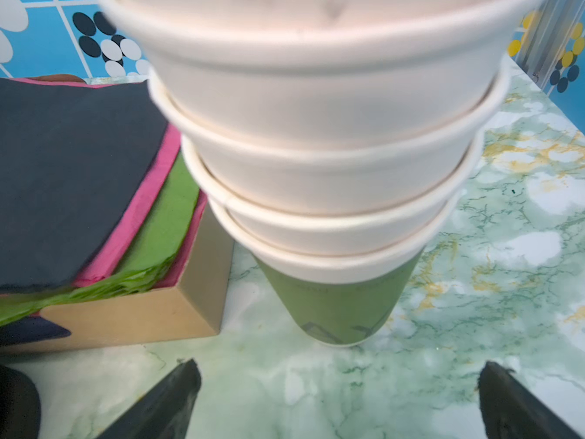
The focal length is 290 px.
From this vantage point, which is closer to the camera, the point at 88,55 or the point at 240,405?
the point at 240,405

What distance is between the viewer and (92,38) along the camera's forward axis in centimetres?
41.6

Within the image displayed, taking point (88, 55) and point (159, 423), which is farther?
point (88, 55)

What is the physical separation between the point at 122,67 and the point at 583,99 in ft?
1.965

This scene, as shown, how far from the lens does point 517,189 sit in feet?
0.692

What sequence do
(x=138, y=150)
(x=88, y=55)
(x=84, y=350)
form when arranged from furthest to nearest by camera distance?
(x=88, y=55) > (x=138, y=150) > (x=84, y=350)

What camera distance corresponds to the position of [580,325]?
14.8cm

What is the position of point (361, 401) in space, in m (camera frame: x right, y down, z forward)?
(0.036, 0.087, 0.149)

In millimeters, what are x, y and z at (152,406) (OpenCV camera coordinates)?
(-33, 42, 77)

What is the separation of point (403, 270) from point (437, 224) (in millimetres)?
25

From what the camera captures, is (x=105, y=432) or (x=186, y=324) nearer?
(x=105, y=432)

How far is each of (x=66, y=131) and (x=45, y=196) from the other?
0.066 metres

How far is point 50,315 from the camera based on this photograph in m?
0.148

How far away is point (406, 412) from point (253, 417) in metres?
0.077

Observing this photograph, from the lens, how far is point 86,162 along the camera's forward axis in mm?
210

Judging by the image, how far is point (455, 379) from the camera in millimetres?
146

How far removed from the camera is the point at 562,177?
212 mm

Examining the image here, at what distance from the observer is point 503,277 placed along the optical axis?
0.172 meters

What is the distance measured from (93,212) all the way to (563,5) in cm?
50.2

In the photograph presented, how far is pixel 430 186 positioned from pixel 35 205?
20.9cm

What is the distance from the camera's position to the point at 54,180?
198 mm

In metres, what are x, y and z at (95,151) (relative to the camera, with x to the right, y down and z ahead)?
(-0.130, -0.044, 0.217)

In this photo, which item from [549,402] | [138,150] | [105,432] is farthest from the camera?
[138,150]
